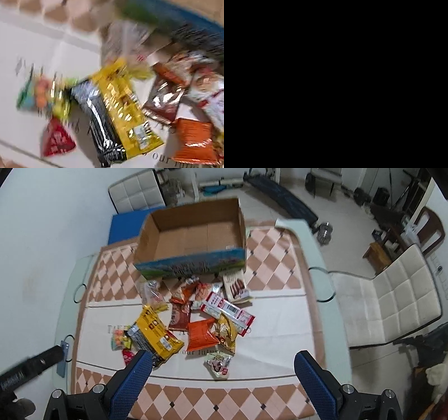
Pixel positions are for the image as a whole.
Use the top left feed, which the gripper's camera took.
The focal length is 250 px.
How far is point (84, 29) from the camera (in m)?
0.484
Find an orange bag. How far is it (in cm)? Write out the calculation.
Location: (192, 142)
Endpoints: (194, 164), (198, 121)
Size in the image = √((198 − 194)² + (164 − 121)²) = 43 px
Real size ≈ 7.8 cm
Depth = focal length × real size ÷ size in the image = 250 × 7.8 ÷ 43 = 45.3 cm
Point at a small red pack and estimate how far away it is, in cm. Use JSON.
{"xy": [58, 140], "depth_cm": 41.4}
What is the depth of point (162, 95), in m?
0.465
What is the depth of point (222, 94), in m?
0.466
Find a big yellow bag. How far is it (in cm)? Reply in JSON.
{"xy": [121, 110], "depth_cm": 42.2}
